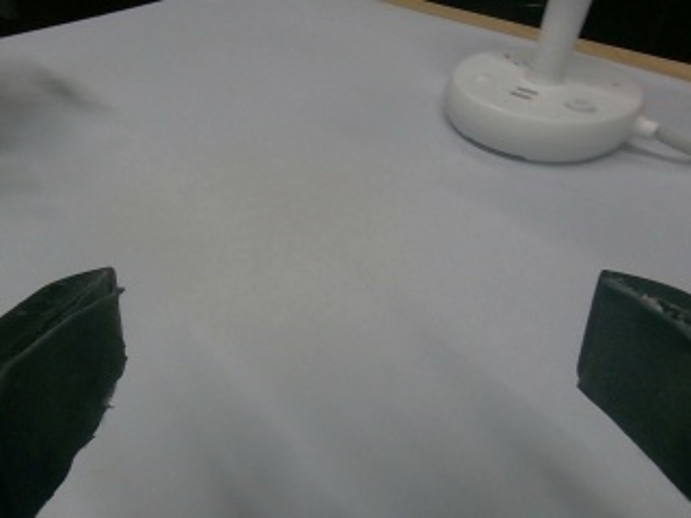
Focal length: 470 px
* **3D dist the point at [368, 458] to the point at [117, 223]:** 17.8 cm
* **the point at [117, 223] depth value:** 24.3 cm
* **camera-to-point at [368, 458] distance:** 15.9 cm
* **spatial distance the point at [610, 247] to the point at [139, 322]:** 22.6 cm
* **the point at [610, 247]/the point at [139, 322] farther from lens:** the point at [610, 247]
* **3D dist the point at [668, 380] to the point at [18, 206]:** 29.8 cm
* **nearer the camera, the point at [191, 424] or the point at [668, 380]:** the point at [668, 380]
